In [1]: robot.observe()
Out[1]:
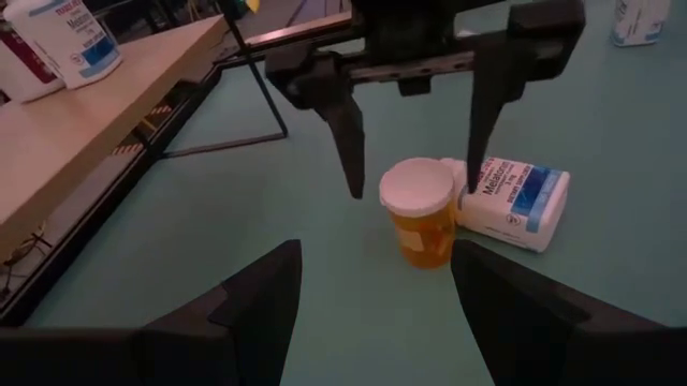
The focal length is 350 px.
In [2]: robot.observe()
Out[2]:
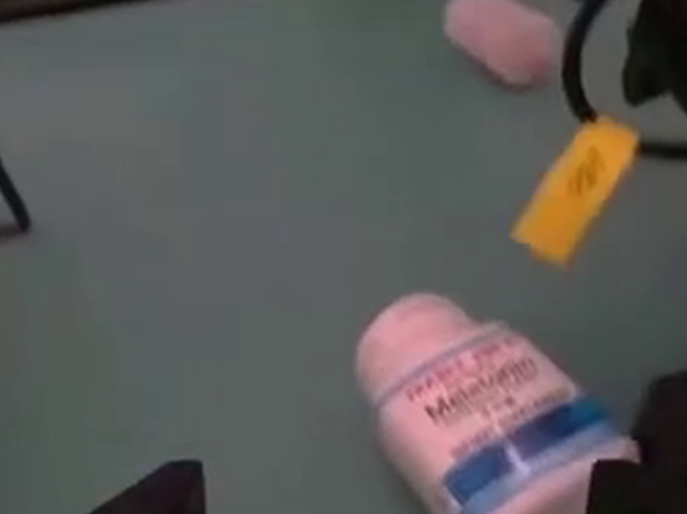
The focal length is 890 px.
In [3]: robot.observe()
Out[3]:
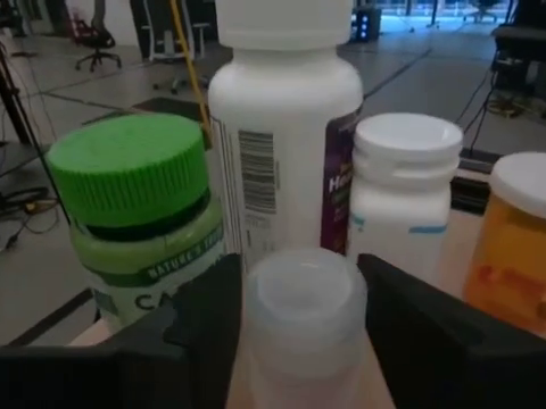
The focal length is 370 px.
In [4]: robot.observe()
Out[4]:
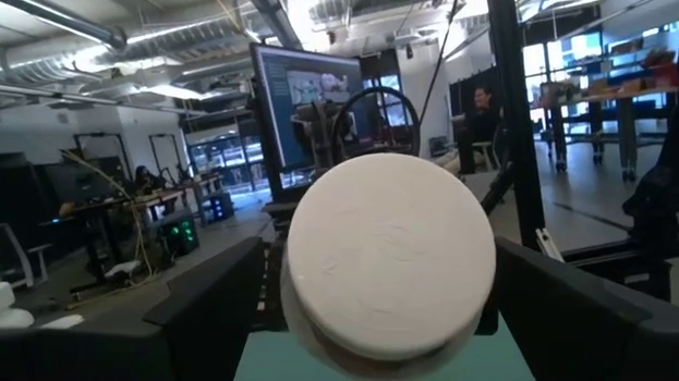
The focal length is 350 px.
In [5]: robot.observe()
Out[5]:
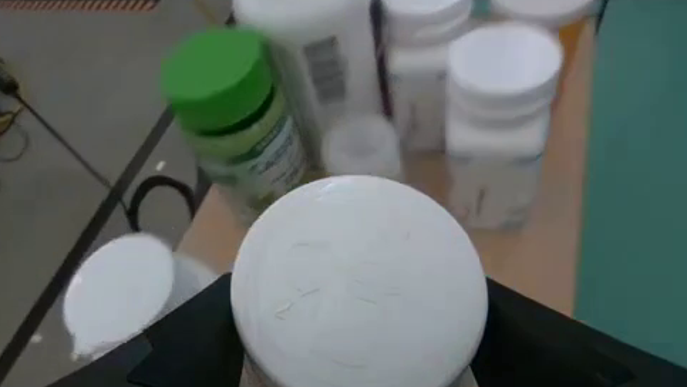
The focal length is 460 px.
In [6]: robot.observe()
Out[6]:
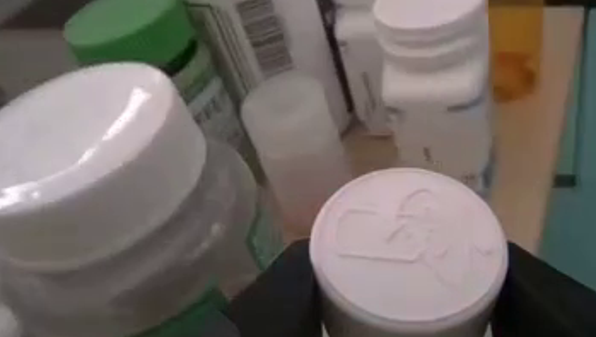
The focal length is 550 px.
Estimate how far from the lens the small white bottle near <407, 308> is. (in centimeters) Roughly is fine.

8

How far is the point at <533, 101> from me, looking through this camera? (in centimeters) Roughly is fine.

25

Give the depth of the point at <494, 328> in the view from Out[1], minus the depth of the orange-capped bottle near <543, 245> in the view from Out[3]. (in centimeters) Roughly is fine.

-6

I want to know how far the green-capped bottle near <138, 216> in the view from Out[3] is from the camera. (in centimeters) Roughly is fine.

10

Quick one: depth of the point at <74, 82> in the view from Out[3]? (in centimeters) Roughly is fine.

418

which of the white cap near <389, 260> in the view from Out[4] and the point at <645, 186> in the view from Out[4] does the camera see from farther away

point at <645, 186> in the view from Out[4]

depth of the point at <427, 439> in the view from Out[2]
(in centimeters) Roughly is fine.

23

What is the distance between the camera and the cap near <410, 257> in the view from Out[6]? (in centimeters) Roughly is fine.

9

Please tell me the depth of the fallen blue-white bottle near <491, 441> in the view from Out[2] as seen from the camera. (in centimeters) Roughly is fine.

22

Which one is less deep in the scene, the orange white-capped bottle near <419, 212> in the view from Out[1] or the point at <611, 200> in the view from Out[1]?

orange white-capped bottle near <419, 212> in the view from Out[1]

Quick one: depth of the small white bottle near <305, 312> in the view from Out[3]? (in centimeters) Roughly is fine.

9

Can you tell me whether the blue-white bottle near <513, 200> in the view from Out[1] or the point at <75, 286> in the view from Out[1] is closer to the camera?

blue-white bottle near <513, 200> in the view from Out[1]

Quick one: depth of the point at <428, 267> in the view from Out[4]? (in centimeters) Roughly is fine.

8

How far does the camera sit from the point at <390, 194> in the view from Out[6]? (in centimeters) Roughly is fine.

9

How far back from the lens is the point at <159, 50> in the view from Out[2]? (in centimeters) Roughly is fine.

54

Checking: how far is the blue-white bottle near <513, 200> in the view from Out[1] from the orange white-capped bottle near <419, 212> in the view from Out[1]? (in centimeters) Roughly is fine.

6

